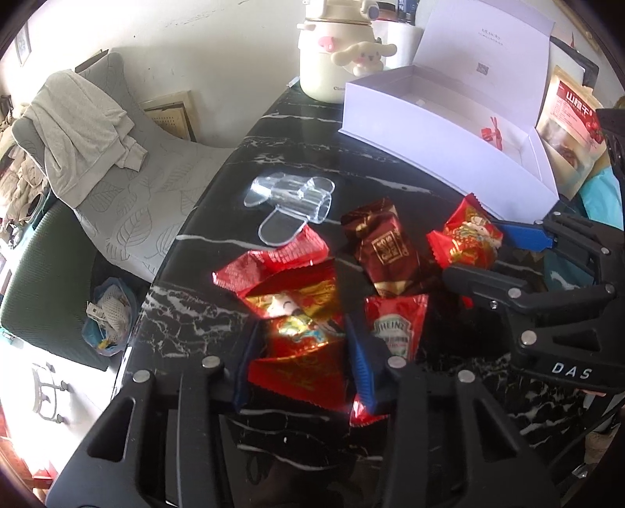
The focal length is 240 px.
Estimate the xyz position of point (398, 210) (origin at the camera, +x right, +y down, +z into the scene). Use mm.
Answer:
(72, -31, 172)

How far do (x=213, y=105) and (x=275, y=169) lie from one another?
0.675 m

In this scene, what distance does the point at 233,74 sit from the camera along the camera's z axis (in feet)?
1.811

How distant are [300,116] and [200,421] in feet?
0.970

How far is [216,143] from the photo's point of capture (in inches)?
31.12

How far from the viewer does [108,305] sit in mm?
565

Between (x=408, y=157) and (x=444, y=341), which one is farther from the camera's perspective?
(x=408, y=157)

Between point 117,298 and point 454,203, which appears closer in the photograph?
point 454,203

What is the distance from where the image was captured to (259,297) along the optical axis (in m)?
0.118

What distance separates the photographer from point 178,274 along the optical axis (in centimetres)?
14.7

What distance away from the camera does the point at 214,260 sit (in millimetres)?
153

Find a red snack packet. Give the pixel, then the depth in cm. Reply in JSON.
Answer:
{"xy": [297, 332], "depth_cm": 10.2}

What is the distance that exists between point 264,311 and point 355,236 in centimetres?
7.2

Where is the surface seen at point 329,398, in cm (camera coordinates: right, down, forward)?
(1.2, 6.9, 9.7)

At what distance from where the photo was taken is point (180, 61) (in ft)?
1.684

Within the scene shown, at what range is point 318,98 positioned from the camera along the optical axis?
0.875ft

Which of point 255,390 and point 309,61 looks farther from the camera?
point 309,61

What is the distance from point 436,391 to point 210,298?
129 millimetres
